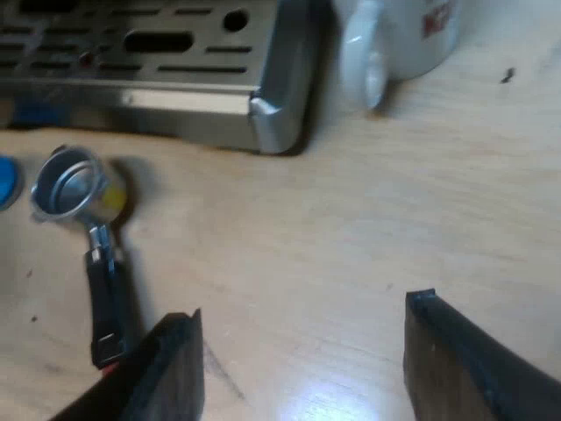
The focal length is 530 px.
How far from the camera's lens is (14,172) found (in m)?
0.433

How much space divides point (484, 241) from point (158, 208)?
0.229m

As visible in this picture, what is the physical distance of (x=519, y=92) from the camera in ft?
1.171

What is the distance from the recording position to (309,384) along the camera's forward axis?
0.326m

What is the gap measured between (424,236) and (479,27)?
6.29 inches

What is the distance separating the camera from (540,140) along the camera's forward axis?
342mm

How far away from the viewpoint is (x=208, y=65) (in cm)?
36.0

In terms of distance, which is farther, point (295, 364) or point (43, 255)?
point (43, 255)

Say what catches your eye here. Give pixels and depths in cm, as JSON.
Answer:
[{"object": "drip tray", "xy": [166, 66], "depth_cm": 36.9}]

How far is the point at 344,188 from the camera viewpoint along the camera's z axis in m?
0.366

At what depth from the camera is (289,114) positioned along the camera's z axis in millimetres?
353

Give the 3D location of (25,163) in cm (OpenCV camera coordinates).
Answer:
(-21.8, -4.7, 44.8)

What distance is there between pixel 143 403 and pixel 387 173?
29.8cm

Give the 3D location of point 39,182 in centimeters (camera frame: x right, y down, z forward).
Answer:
(-17.9, -2.7, 38.8)

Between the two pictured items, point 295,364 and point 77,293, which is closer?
point 295,364

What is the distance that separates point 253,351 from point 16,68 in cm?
27.9

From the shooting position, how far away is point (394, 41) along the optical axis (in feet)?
1.113

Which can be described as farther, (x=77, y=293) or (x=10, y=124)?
(x=10, y=124)
